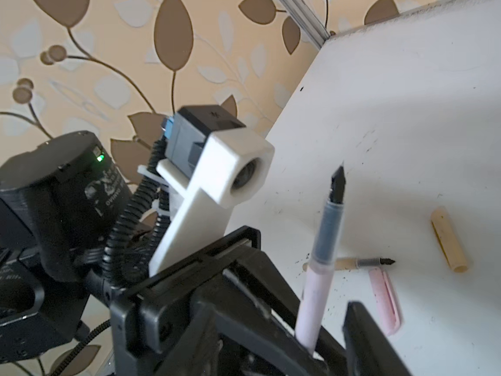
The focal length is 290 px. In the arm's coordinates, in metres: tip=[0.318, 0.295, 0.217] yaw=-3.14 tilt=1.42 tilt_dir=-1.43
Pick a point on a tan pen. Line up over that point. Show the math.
Tan pen: pixel (345, 264)
Going straight down, the gripper lands: below the picture
Offset right in the picture: about -0.078 m
Offset up in the picture: about 0.145 m
Picture right, in the arm's axes = (cos(yaw), sin(yaw)) = (cos(-3.14), sin(-3.14)) = (-1.000, -0.002)
Picture up, in the arm's axes = (-sin(yaw), cos(yaw)) = (0.002, -1.000)
Move = offset right * picture right + offset up * picture up = -0.078 * (-1.000, -0.002) + 0.145 * (0.002, -1.000) = (0.078, -0.145) m
Target = tip + move = (0.318, 0.295) + (0.078, -0.145) = (0.396, 0.150) m
Length of the move = sqrt(0.078^2 + (-0.145)^2) = 0.165 m
Lined up before moving (within 0.02 m)? 0.165 >= 0.02, so no
